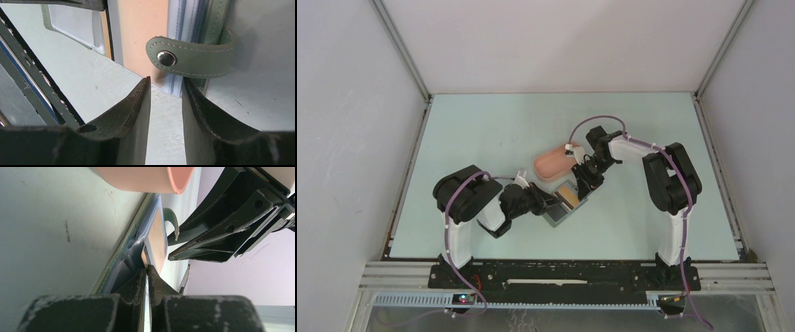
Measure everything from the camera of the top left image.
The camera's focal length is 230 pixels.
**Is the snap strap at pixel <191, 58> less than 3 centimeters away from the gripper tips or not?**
no

